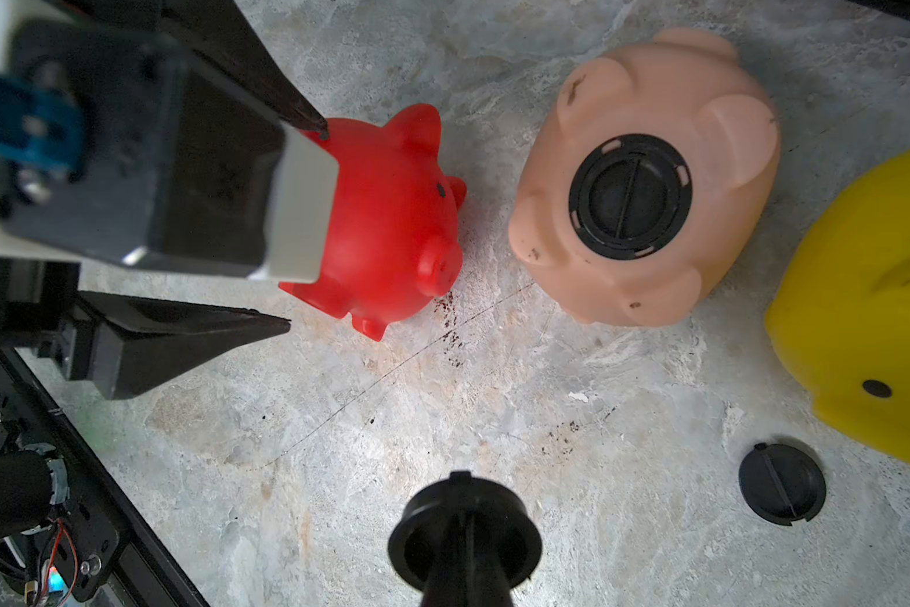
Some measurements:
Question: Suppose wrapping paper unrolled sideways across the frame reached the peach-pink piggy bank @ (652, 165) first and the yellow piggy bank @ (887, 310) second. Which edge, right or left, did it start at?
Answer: left

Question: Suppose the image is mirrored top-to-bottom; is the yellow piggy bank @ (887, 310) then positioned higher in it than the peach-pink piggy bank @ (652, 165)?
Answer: yes

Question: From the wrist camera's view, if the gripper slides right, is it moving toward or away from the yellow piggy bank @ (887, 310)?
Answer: toward

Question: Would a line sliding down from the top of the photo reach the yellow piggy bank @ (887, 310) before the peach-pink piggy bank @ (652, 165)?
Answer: no

